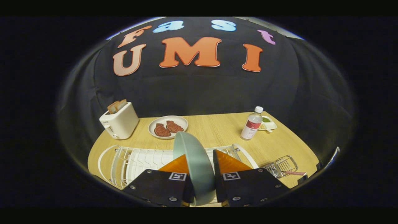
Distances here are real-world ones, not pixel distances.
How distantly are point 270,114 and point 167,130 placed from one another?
0.812m

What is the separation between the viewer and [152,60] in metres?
0.452

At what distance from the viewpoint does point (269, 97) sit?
65.1 cm

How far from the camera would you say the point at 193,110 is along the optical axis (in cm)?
66.1

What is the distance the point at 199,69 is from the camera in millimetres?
519

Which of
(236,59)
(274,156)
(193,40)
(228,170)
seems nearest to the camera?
(228,170)

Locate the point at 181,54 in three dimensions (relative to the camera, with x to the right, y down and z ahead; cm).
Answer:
(-10.9, -38.7, 45.6)

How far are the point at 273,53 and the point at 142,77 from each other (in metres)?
0.911

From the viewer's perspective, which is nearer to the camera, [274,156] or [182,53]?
[274,156]

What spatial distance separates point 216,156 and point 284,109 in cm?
98.1

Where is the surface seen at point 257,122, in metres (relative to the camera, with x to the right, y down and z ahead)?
(0.209, 0.026, 0.340)

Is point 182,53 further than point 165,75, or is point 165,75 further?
point 165,75

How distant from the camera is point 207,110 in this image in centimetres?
67.2

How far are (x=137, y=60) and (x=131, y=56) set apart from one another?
0.067 m

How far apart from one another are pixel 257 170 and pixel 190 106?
60.1cm

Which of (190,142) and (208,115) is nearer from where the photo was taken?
(190,142)

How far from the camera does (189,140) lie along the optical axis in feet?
0.431

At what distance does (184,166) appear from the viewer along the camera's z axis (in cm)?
9.6

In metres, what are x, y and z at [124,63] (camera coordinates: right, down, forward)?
(-0.491, -0.382, 0.423)

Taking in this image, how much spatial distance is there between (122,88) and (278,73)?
3.684 feet

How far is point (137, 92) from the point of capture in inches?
21.54

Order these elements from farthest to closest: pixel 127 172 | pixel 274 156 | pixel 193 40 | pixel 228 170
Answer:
pixel 193 40, pixel 274 156, pixel 127 172, pixel 228 170

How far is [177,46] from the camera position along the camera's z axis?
1.395ft
